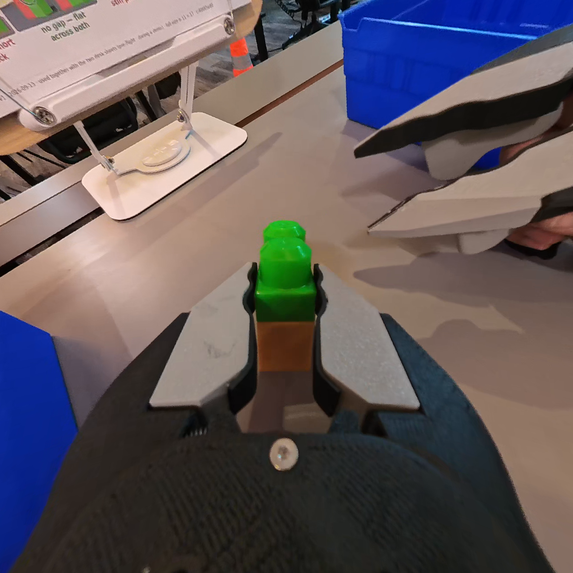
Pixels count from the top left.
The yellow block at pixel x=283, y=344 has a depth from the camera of 13.9 centimetres.
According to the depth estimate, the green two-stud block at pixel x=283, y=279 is 11.8 centimetres from the camera.
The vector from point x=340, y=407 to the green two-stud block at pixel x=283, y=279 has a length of 6.4 centimetres.
